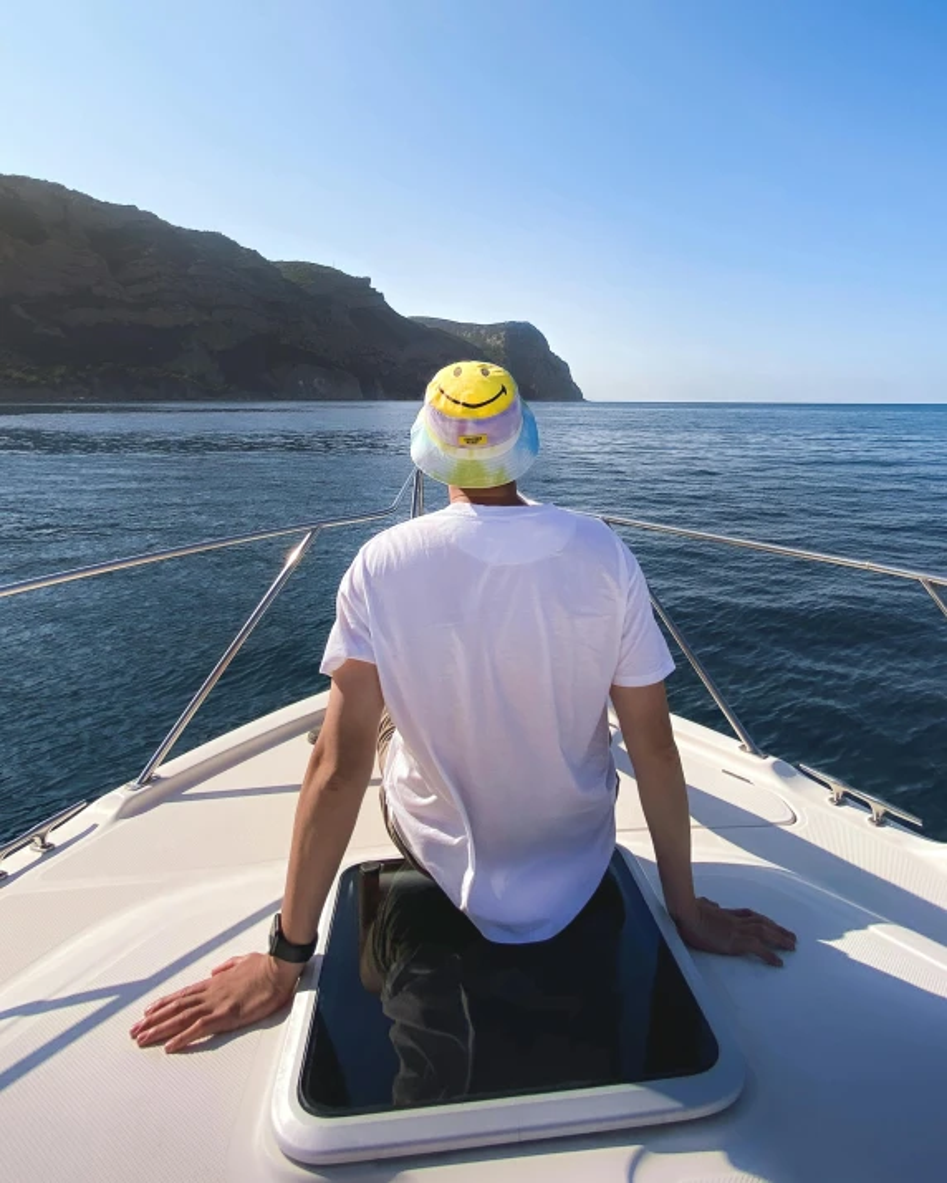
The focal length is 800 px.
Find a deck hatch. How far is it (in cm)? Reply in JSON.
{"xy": [492, 1028], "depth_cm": 113.5}
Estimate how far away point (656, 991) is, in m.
1.202
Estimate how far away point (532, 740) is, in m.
1.214
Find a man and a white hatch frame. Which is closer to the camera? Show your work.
Man: at (484, 715), depth ≈ 118.3 cm
White hatch frame: at (500, 1111), depth ≈ 102.5 cm
Depths: 102.5 < 118.3
Answer: white hatch frame
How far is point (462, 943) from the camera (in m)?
1.260
